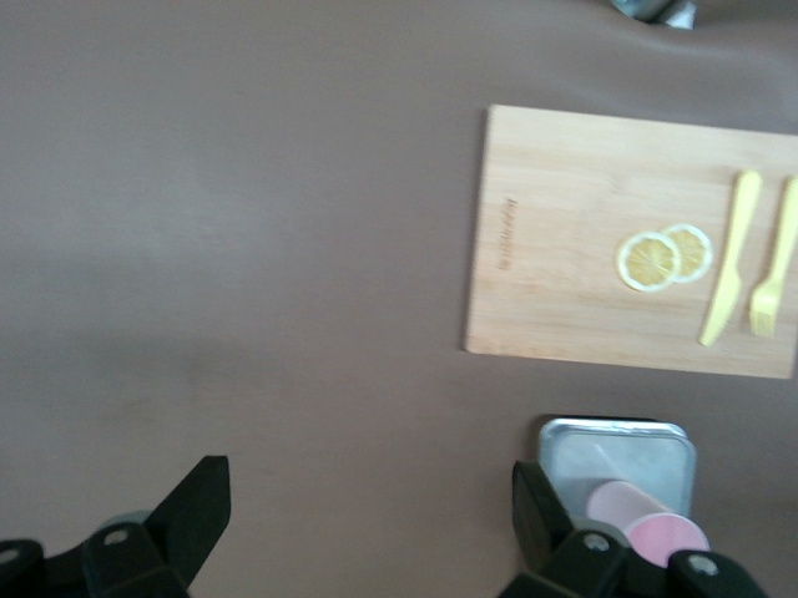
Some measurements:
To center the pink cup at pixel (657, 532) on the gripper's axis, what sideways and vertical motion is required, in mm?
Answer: 208 mm right and 133 mm down.
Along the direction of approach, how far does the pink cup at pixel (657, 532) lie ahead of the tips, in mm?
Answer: Roughly 197 mm.
